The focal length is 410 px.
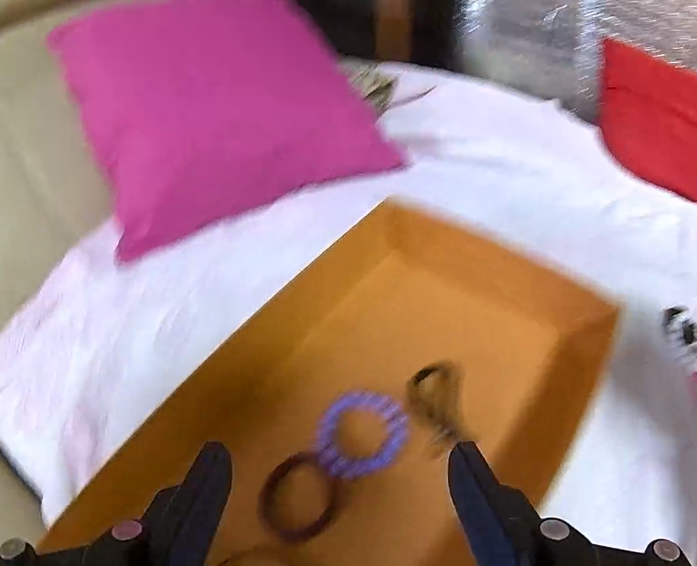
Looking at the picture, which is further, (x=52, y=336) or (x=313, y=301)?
(x=52, y=336)

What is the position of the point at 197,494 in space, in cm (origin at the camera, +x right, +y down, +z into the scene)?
(-3.5, 4.8, 8.1)

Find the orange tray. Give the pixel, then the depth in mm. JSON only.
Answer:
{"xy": [471, 291], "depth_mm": 329}

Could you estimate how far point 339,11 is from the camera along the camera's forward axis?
0.85 meters

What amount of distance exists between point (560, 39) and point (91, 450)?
120.1 cm

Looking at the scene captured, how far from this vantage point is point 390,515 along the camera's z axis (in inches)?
8.30

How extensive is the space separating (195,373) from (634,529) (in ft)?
1.00

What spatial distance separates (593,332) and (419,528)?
7.09 inches

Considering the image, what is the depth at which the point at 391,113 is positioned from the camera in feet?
2.13

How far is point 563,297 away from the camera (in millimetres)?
269

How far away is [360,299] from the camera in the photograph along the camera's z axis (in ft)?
1.09

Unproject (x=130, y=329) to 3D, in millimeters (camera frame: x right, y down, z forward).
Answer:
(-196, 37, 334)

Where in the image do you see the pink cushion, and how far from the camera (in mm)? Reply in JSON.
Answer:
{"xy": [217, 117], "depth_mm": 418}

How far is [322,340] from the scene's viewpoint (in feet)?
1.00

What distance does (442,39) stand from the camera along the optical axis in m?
0.97

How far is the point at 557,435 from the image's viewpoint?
203 millimetres

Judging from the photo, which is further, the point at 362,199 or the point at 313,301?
the point at 362,199

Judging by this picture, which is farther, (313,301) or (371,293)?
(371,293)

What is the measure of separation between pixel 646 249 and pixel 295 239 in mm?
436
